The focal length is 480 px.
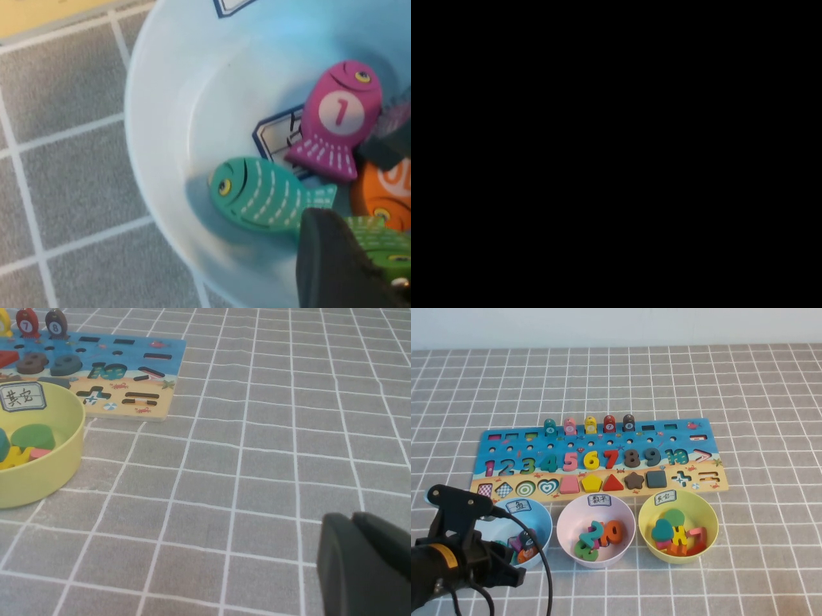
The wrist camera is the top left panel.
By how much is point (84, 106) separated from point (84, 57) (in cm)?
1.9

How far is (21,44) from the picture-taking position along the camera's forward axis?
18.0 cm

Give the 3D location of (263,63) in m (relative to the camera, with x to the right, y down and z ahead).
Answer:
(0.021, -0.033, 0.177)

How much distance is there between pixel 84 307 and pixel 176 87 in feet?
0.254

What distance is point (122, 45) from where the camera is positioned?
0.591ft

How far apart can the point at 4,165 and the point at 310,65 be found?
11.4 centimetres

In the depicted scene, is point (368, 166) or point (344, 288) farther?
point (368, 166)

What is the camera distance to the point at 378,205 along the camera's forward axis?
0.154 meters

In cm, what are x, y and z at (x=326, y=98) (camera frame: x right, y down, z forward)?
(4.0, -1.9, 16.1)

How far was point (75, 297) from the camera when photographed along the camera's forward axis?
0.158m

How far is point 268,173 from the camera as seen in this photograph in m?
0.153

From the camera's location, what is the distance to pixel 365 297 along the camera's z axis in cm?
7.4

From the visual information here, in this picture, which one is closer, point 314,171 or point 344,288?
point 344,288

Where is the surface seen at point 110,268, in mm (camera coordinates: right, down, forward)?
(-31, 38, 161)

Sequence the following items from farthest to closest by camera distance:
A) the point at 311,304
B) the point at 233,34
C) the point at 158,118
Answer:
the point at 233,34, the point at 158,118, the point at 311,304

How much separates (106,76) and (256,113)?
5.7 centimetres

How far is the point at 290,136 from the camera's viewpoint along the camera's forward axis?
16.9 cm

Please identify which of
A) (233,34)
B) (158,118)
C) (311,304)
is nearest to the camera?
(311,304)

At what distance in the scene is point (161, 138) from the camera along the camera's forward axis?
14.8 centimetres

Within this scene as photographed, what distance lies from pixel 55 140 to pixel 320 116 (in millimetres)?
92

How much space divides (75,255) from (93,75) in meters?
0.064

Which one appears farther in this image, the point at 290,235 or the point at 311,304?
the point at 290,235

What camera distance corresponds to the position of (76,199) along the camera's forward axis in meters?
0.166
